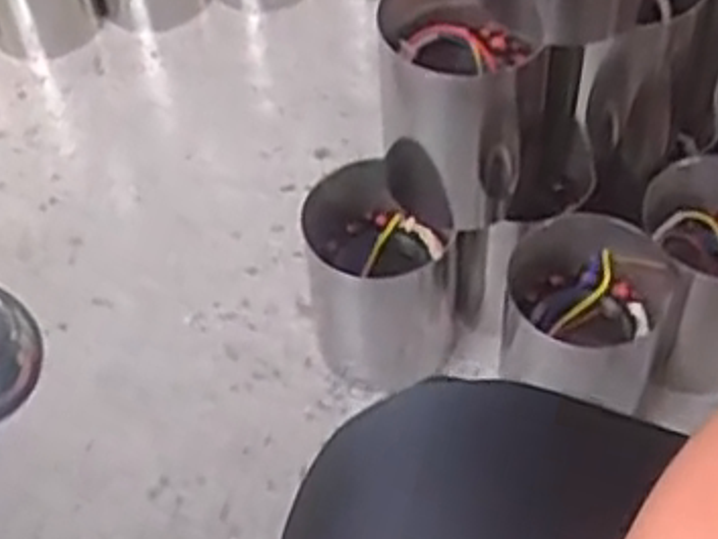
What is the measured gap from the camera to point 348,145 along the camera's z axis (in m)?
1.196

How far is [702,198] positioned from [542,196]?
13.1 centimetres

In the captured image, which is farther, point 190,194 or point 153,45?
point 153,45

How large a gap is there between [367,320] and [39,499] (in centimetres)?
30.1

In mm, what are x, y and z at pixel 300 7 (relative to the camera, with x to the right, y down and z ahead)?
(-65, -289, 1315)

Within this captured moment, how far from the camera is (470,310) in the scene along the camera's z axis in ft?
3.354

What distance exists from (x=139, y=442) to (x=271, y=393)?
0.116 metres

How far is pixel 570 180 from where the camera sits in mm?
965

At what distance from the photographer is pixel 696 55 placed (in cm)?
95.3

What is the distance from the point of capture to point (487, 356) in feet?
3.422

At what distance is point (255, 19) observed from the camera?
1.313m

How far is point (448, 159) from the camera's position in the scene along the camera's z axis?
0.881m

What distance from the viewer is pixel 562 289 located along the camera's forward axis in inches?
37.00

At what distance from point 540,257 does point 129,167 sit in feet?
1.581

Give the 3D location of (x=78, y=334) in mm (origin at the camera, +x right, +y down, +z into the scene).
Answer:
(-245, 57, 1045)

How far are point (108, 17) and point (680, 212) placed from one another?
2.208 ft

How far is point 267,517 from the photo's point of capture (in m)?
0.937

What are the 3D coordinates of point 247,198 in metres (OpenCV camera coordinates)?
(-0.107, -0.068, 1.144)

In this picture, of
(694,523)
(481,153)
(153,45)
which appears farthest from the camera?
(153,45)

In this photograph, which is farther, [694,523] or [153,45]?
[153,45]

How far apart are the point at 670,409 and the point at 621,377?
0.053 metres

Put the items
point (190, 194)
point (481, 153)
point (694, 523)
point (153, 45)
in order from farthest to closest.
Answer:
point (153, 45) → point (190, 194) → point (481, 153) → point (694, 523)
